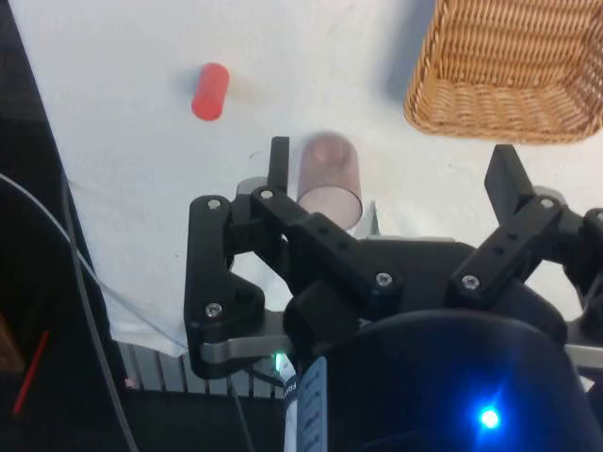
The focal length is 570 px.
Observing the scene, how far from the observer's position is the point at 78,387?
3.674 feet

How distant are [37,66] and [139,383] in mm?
639

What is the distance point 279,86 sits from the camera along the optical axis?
59.4cm

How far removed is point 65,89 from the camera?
0.61 m

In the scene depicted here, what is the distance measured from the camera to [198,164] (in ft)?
2.21

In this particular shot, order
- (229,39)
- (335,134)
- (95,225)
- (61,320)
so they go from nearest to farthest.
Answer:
(229,39)
(335,134)
(95,225)
(61,320)

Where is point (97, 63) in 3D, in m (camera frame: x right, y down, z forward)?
(-0.209, -0.175, 0.586)

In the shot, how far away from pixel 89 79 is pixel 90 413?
727 mm

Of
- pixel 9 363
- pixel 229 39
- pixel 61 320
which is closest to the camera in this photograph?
pixel 229 39

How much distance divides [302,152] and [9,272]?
879 millimetres

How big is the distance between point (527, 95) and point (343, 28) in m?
0.19

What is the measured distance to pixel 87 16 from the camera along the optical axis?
0.55m

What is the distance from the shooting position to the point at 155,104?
618 mm

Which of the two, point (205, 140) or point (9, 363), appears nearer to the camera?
point (205, 140)

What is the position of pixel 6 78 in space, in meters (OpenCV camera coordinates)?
(-0.700, -0.371, 1.361)

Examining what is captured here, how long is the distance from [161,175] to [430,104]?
32.8 cm

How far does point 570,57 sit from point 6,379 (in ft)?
3.62

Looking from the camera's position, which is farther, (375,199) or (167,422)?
(167,422)

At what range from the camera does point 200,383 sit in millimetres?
1045

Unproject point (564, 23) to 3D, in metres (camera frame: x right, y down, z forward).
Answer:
(0.234, -0.191, 0.518)

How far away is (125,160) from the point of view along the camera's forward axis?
67.5cm

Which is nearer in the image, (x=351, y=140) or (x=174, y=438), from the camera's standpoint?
(x=351, y=140)

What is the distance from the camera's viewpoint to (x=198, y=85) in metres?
0.56
